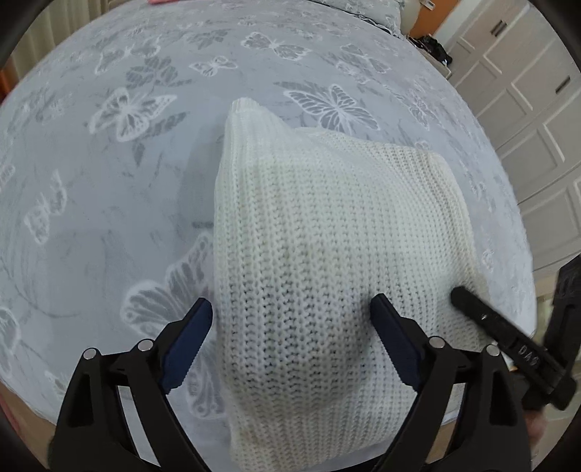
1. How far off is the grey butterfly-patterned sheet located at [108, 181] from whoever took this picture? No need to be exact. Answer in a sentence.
The camera is separated from the grey butterfly-patterned sheet located at [108, 181] by 6 in.
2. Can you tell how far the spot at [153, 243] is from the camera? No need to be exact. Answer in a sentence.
The spot at [153, 243] appears at a camera distance of 6 in.
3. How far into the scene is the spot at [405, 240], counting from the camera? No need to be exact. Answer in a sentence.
The camera's distance to the spot at [405, 240] comes out to 6 in.
